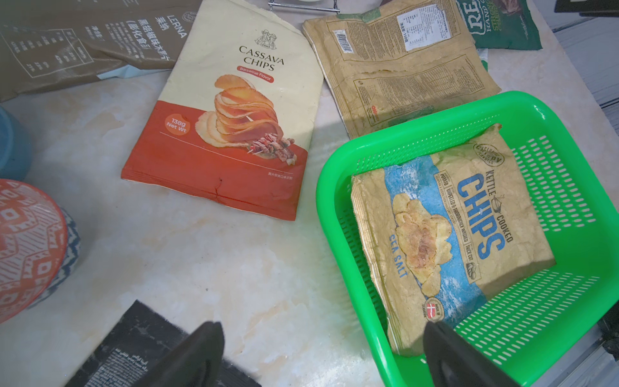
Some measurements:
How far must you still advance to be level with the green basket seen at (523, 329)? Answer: ~9.0 centimeters
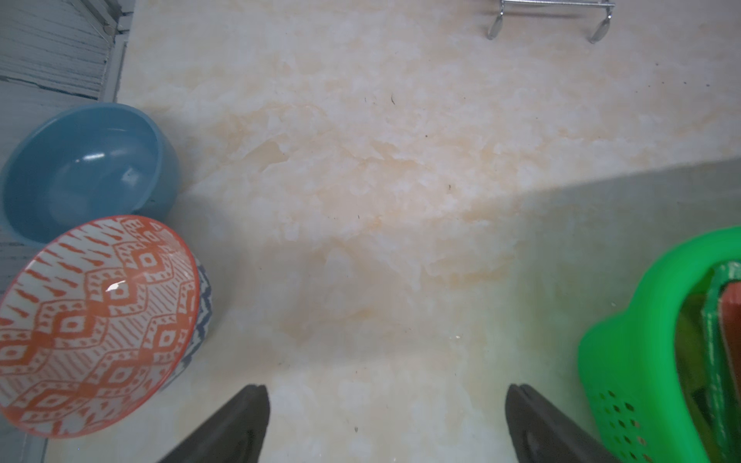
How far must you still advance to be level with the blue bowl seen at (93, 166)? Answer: ~15.9 centimeters
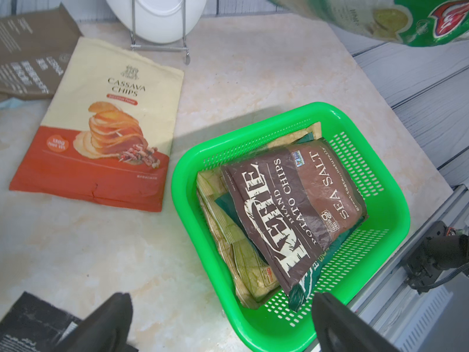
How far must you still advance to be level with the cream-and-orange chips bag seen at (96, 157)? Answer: ~22.2 centimeters
